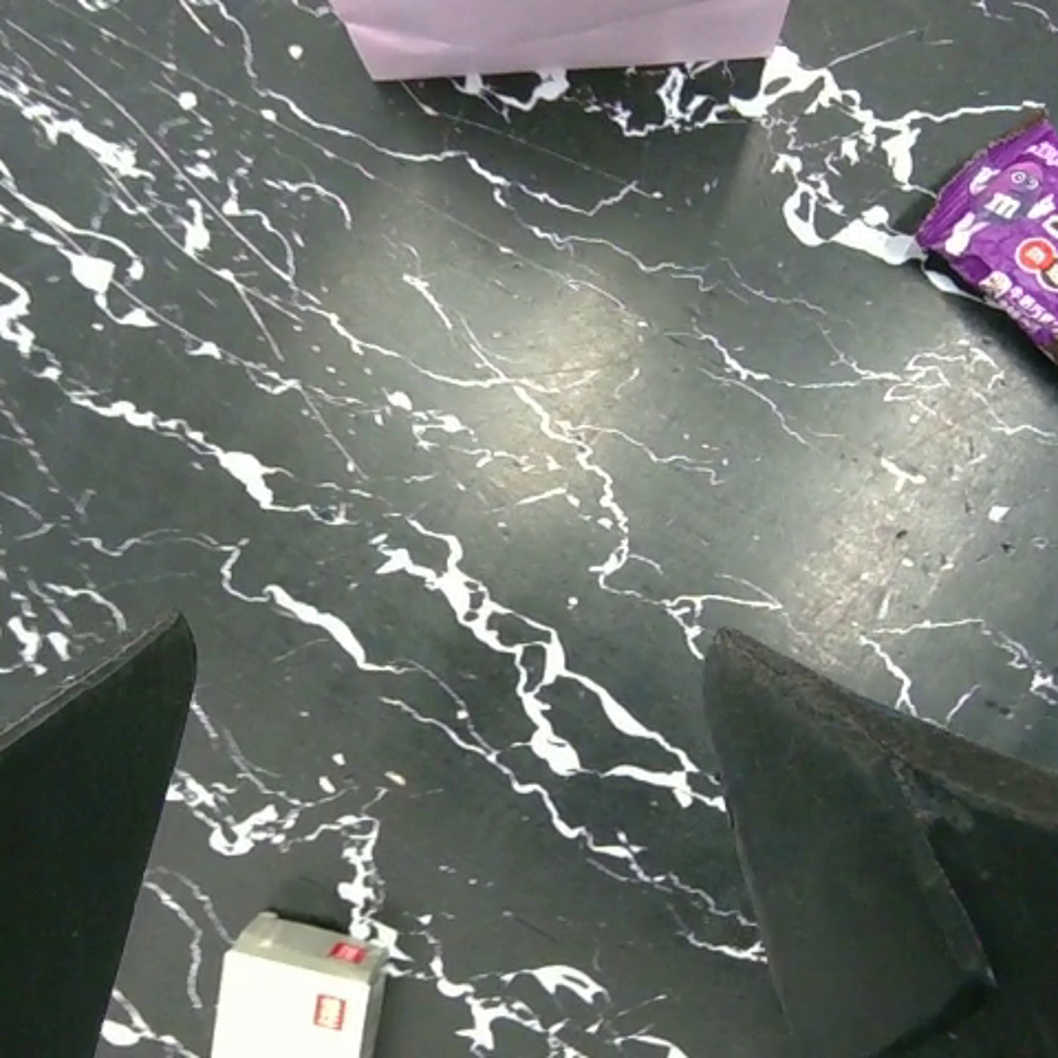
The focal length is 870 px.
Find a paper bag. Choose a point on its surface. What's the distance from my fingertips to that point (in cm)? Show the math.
Where the fingertips would meet: pixel (442, 645), depth ≈ 14.9 cm
Paper bag: pixel (408, 38), depth ≈ 30.0 cm
Forward = object depth − fingertip depth = 30.0 − 14.9 = 15.1 cm
Right of the fingertips ≈ -1.4 cm
Down from the fingertips ≈ -19.3 cm
Straight-line distance = √(forward² + right² + down²) = √(15.1² + (-1.4)² + (-19.3)²) = 24.5 cm
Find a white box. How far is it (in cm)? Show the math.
Location: (300, 986)
Opposite edges: (220, 982), (380, 1004)
Span in pixels = √((380 − 220)² + (1004 − 982)²) = 162 px
Physical span ≈ 5.9 cm
Depth = focal length × physical span ÷ span in pixels = 870 × 5.9 ÷ 162 = 31.7 cm
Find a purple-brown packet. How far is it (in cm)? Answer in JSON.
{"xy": [1030, 221], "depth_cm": 27.7}
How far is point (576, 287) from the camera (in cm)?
32.3
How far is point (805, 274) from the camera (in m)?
0.309
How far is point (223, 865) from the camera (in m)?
0.352
